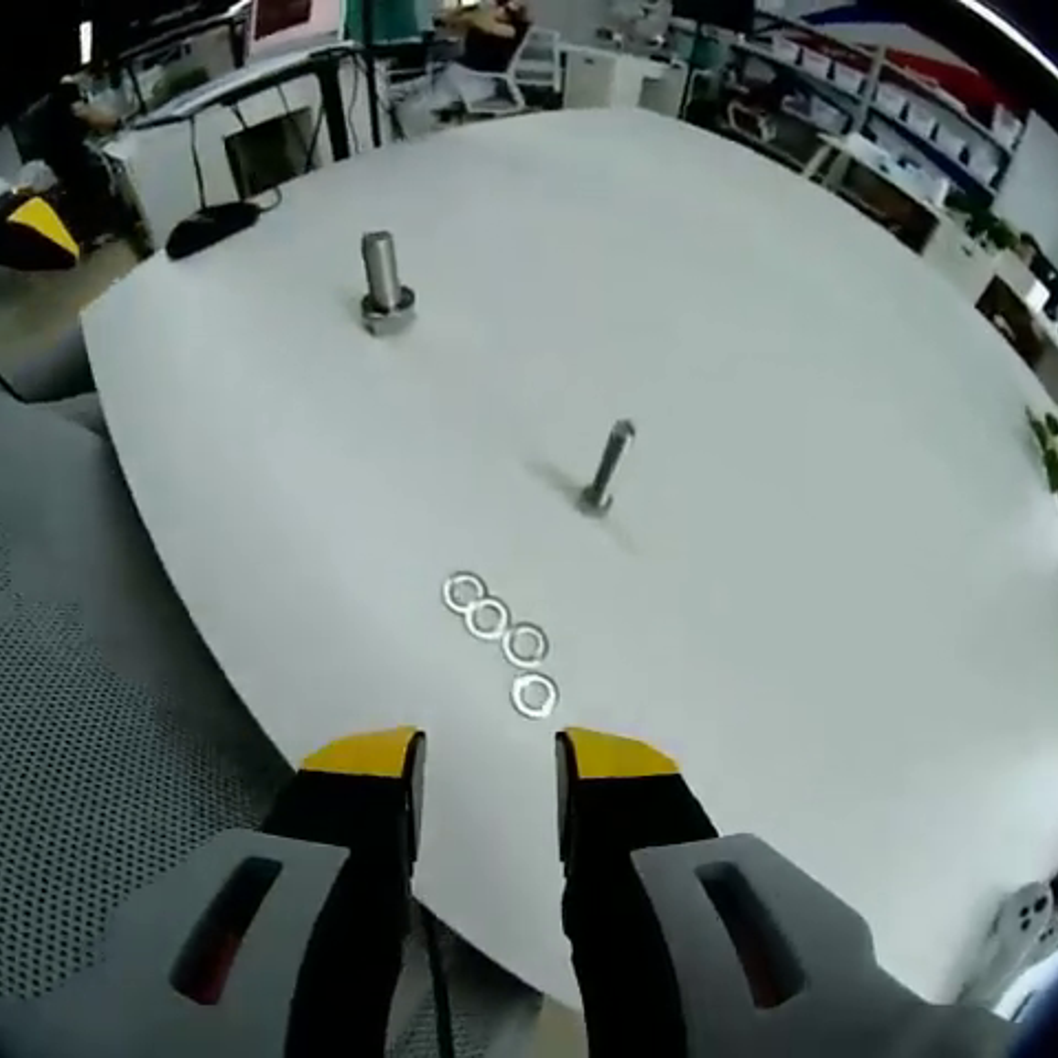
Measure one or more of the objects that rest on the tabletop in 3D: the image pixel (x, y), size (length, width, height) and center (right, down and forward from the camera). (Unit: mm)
- silver metal bolt: [596, 499], [14, 8, 58], [33, -24, 197] mm

